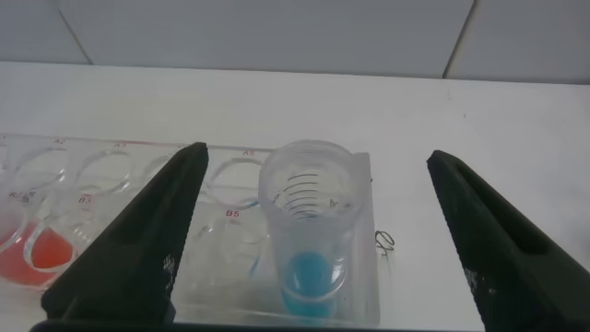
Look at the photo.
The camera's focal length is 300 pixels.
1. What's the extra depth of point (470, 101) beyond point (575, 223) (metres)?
0.085m.
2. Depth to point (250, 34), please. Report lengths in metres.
0.301m.
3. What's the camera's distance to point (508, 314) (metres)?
0.074m.
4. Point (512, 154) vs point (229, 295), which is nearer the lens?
Point (229, 295).
